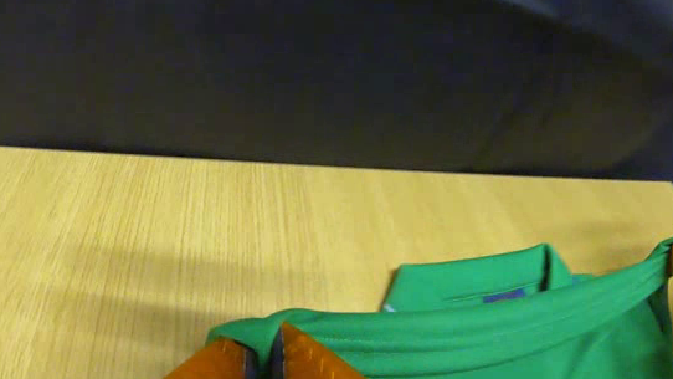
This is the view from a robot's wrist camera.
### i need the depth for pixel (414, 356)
approx. 19.1cm

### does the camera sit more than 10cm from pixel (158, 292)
yes

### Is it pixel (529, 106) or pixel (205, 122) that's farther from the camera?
pixel (529, 106)

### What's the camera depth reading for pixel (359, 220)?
approx. 26.4cm

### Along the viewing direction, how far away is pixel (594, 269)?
approx. 28.2cm

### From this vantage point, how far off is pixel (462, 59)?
approx. 25.2cm

